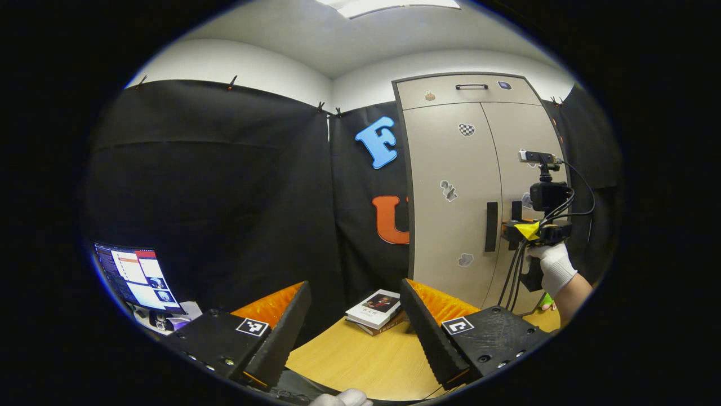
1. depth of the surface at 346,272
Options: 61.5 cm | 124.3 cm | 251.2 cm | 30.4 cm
124.3 cm
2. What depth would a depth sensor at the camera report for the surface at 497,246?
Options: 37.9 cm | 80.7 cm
37.9 cm
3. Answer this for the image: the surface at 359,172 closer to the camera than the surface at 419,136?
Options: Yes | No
No
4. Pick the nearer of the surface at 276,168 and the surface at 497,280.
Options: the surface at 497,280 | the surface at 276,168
the surface at 497,280
